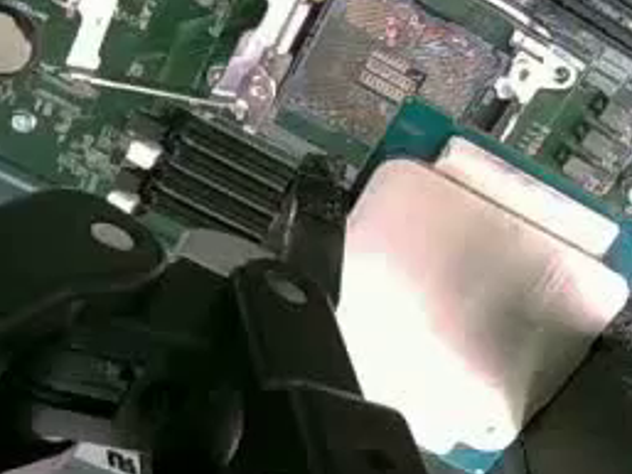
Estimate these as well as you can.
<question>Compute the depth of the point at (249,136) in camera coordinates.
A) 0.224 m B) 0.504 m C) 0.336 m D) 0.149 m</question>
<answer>C</answer>
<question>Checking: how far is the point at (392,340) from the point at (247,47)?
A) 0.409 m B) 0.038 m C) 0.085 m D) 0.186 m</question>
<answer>D</answer>
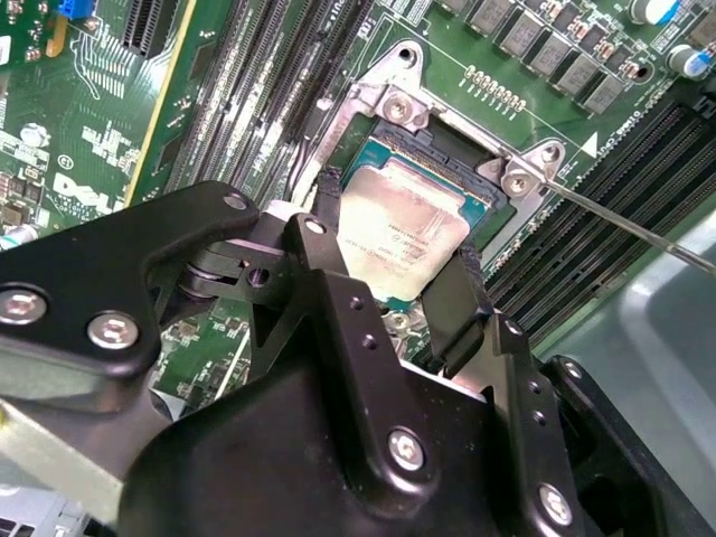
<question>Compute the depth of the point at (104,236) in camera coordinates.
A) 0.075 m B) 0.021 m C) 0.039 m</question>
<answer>A</answer>
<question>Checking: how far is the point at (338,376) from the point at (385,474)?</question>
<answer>0.017 m</answer>
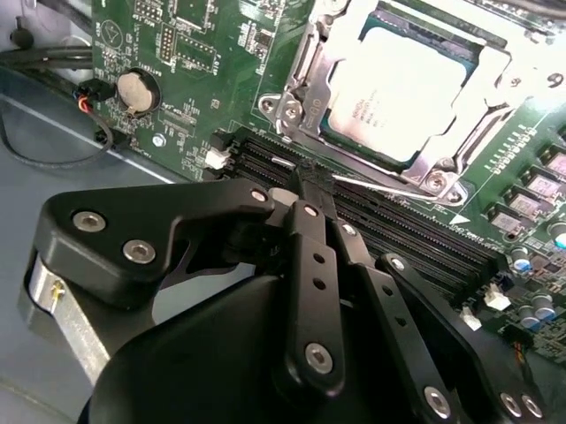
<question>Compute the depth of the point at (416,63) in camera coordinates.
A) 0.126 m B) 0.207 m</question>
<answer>A</answer>
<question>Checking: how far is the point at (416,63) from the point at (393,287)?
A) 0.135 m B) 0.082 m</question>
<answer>B</answer>
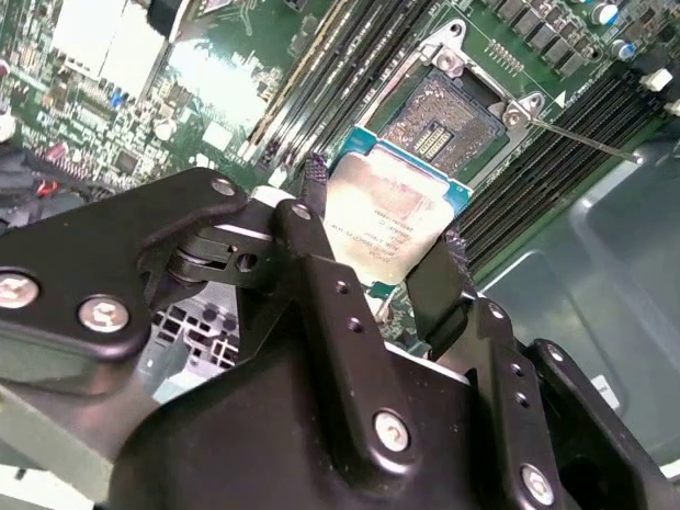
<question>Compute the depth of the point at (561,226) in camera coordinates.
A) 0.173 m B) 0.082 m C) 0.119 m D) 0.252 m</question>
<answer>D</answer>
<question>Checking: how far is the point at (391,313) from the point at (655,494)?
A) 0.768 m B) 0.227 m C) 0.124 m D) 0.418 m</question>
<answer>B</answer>
